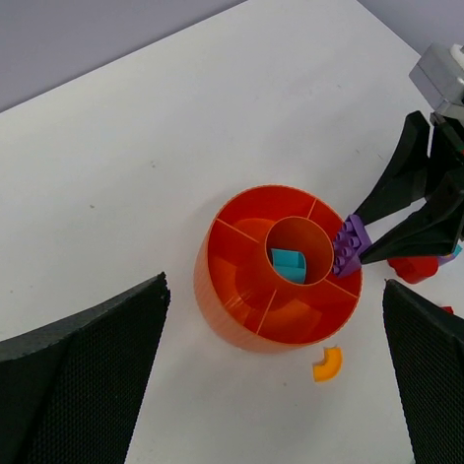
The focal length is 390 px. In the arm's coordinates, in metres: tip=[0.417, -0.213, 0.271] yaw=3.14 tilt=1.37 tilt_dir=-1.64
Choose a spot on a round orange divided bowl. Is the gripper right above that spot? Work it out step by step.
Round orange divided bowl: at (282, 312)
Going straight down, the gripper lands at: (204, 373)
Error right in the image ~ 0.071 m
Error up in the image ~ 0.062 m
Image right, in the arm's axes = (cos(yaw), sin(yaw)) = (cos(3.14), sin(3.14)) = (-1.000, 0.002)
Image up, in the arm's axes = (-sin(yaw), cos(yaw)) = (-0.002, -1.000)
Move = error right * image right + error up * image up = 0.071 * (-1.000, 0.002) + 0.062 * (-0.002, -1.000) = (-0.071, -0.062) m
Target = tip + move = (0.417, -0.213) + (-0.071, -0.062) = (0.346, -0.275) m
Length of the move = sqrt((-0.071)**2 + (-0.062)**2) = 0.094 m
Lined up (within 0.02 m)? 0.094 >= 0.02, so no
